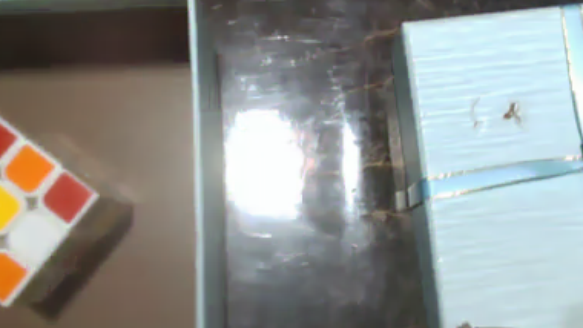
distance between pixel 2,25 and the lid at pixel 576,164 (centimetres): 25.1
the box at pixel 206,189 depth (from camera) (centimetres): 28.8
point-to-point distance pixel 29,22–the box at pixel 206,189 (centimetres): 10.1
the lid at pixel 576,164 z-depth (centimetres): 29.5
